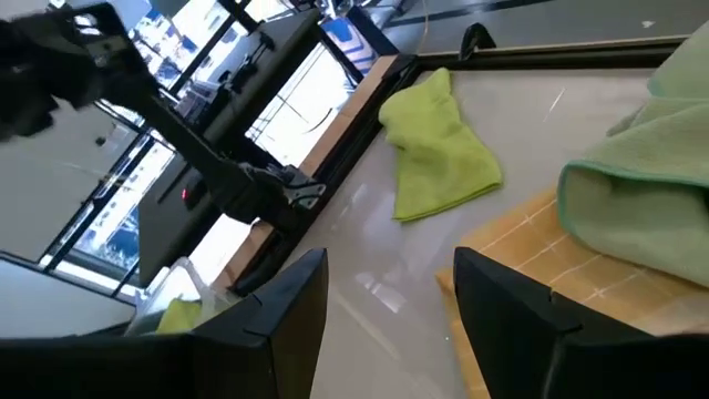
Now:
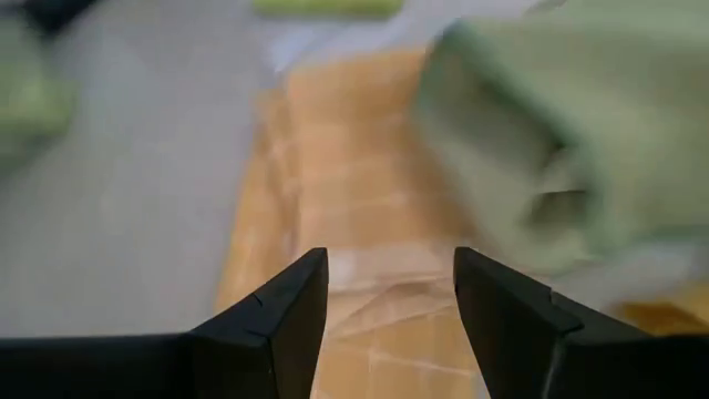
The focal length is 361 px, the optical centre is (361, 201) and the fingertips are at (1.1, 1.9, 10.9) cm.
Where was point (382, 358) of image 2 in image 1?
out of view
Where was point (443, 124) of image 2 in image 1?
[599, 224]
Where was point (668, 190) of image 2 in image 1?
out of view
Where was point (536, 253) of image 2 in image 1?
out of view
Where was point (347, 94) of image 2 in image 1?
[504, 243]
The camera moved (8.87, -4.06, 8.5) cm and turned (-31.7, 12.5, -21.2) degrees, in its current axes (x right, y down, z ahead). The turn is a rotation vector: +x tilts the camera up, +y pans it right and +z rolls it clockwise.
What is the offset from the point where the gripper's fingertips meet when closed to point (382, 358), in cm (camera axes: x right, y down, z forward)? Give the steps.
Match in image 1: out of view, so can't triangulate
Estimated depth ≈ 22.1 cm
Right of the camera = (x - centre x) · depth / focal length = (382 - 361) · 22.1 / 361 = 1.3 cm
Down from the camera = (y - centre y) · depth / focal length = (358 - 201) · 22.1 / 361 = 9.6 cm
From the fingertips = (right, down, depth) - fingertips = (1.3, 9.6, 22.1) - (1.1, 1.9, 10.9) = (0.2, 7.7, 11.2) cm
If I closed now, would that point be between the fingertips? no
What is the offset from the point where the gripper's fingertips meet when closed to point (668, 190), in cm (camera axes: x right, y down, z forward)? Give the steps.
Match in image 1: out of view, so can't triangulate
Estimated depth ≈ 18.1 cm
Right of the camera ≈ 15.6 cm
Down from the camera ≈ -0.6 cm
From the fingertips = (right, down, depth) - fingertips = (15.6, -0.6, 18.1) - (1.1, 1.9, 10.9) = (14.5, -2.5, 7.2) cm
If I closed now, would that point be between the fingertips? no
